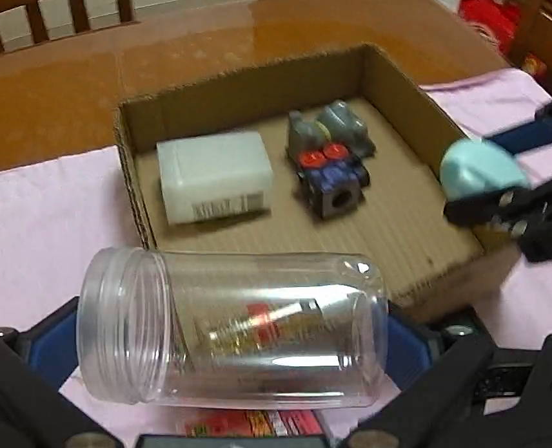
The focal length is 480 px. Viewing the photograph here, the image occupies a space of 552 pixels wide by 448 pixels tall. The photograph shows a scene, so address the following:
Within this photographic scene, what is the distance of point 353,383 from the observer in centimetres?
12.5

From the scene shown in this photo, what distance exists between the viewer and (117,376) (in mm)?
123

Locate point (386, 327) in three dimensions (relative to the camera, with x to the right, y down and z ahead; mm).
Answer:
(30, 28, 127)

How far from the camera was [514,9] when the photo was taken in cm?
155.4

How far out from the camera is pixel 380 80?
0.436 metres

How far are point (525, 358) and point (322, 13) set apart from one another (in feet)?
1.991

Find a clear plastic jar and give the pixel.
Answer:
(235, 328)

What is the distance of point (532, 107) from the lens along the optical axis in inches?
19.04

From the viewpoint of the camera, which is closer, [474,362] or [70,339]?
[474,362]

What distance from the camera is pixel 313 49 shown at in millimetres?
548

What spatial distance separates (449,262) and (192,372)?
0.273 metres

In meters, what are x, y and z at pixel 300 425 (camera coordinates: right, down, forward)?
(0.017, 0.121, 0.271)

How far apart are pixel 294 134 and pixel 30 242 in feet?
0.781

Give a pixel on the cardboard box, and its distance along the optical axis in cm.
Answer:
(405, 92), 40.1 cm

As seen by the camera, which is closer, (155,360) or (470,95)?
(155,360)

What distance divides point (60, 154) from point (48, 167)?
0.073 ft

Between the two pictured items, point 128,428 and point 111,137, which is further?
point 111,137

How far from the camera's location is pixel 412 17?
24.17 inches

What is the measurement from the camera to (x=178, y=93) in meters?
0.388
